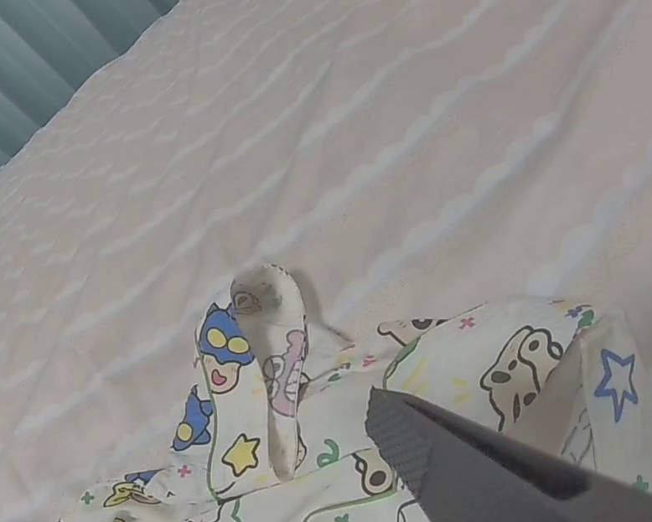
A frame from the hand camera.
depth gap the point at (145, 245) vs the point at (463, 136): 9.9 centimeters.
